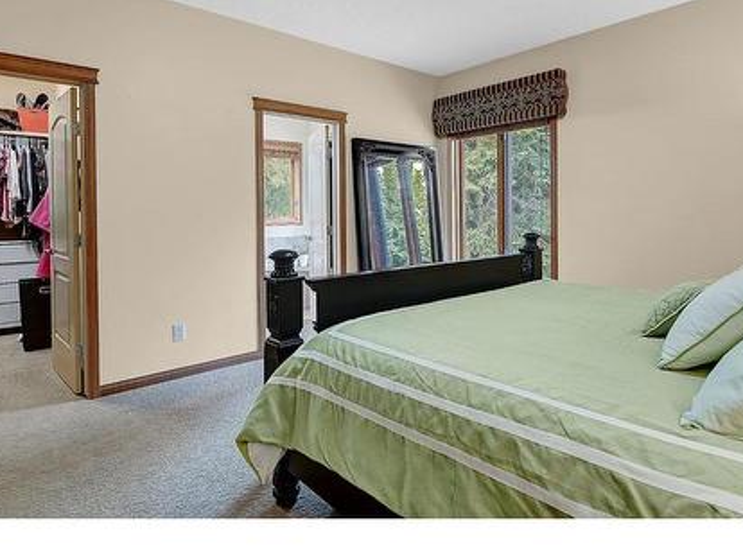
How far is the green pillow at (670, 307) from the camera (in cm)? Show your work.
Endpoints: (691, 283), (646, 337)
Actual size ~ 25.4 cm
Apparent size = sqrt((691 - 646)**2 + (337 - 283)**2) = 70 px
Focal length ~ 490 px
Depth = focal length * actual size / apparent size = 490 * 25.4 / 70 = 177.8 cm
